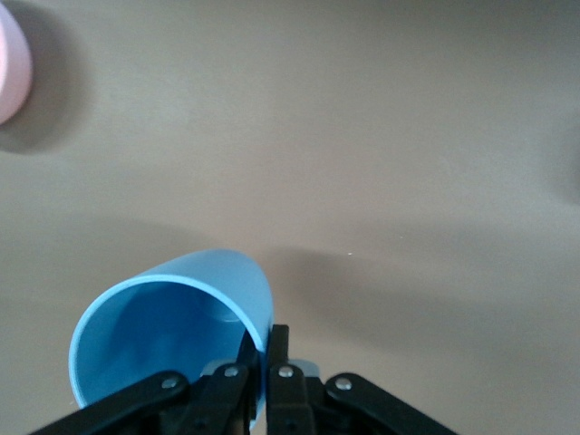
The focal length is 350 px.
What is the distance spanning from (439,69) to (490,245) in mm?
163

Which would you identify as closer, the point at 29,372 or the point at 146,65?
the point at 146,65

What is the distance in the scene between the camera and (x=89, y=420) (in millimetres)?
93

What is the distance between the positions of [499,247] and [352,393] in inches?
10.83

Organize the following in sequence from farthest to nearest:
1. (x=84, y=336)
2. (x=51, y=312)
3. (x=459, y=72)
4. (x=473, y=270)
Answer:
(x=51, y=312) > (x=473, y=270) > (x=459, y=72) > (x=84, y=336)

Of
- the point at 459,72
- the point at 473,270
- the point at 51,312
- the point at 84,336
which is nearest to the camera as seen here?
the point at 84,336

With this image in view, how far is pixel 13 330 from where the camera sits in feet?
1.199

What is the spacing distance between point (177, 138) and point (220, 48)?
88 millimetres

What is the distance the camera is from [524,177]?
1.005 ft

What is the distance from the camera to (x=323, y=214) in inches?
12.74

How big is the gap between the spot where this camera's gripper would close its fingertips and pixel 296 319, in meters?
0.182

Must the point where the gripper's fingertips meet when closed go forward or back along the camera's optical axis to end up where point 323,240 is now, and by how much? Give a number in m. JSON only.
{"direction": "forward", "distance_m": 0.164}

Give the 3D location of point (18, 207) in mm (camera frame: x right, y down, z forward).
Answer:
(-271, -12, 344)

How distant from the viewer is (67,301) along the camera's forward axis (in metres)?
0.356

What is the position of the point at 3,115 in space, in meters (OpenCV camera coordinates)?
(-0.245, -0.088, 0.294)

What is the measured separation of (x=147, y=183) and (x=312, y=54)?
7.52 inches

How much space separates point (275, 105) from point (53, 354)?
1.130 feet

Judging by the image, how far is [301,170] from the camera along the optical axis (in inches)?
12.56

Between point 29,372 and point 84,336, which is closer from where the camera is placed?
point 84,336

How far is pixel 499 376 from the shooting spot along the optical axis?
13.24 inches

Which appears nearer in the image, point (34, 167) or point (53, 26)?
point (53, 26)

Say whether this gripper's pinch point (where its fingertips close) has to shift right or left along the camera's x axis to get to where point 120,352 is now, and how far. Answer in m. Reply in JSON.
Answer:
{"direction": "left", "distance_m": 0.068}

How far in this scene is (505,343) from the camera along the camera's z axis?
0.331 metres

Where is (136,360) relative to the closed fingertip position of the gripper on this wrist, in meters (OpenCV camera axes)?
(-0.065, 0.009, 0.004)

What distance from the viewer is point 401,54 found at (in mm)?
298

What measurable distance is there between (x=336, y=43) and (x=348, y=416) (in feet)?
0.948

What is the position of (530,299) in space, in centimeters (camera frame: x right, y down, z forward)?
(22.1, 7.5, 32.3)
